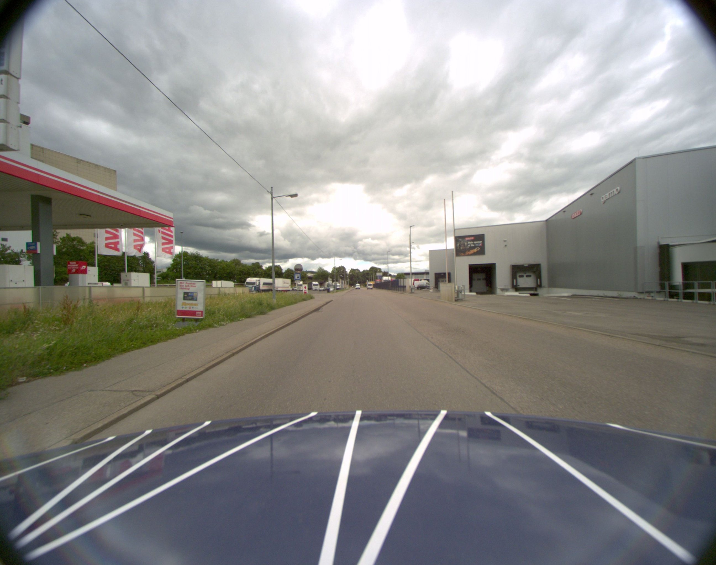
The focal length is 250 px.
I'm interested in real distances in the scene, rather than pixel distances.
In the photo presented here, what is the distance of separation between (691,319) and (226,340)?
1633cm

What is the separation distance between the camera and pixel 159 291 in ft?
45.0

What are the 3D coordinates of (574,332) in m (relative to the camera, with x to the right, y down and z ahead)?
(6.24, 1.37, 7.29)

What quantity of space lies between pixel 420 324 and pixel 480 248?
1225 inches

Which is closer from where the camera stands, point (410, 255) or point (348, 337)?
point (348, 337)

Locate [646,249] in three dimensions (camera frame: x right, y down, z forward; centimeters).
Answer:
(1918, -239, 1678)

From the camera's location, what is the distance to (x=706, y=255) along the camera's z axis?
1385 centimetres

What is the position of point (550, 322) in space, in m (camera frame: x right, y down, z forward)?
(6.94, 1.35, 9.12)

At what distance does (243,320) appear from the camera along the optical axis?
10.9 metres

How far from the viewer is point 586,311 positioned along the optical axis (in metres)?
12.1

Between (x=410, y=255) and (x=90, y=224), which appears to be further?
(x=410, y=255)

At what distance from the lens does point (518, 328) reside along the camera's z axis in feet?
27.7

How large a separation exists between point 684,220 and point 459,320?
18375 mm

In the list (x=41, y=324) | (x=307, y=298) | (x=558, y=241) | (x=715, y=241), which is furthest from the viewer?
(x=558, y=241)

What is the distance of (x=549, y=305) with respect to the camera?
15908 millimetres

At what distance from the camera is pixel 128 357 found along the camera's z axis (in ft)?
18.0

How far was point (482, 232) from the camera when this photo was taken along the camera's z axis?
3639 cm

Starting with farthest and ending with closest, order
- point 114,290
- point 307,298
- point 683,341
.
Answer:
1. point 307,298
2. point 114,290
3. point 683,341

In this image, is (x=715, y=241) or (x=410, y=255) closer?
(x=715, y=241)

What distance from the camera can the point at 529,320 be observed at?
32.0 feet

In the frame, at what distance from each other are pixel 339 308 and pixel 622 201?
2200 centimetres

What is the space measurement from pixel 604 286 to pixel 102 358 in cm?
2997

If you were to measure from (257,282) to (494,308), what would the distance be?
56.2 meters
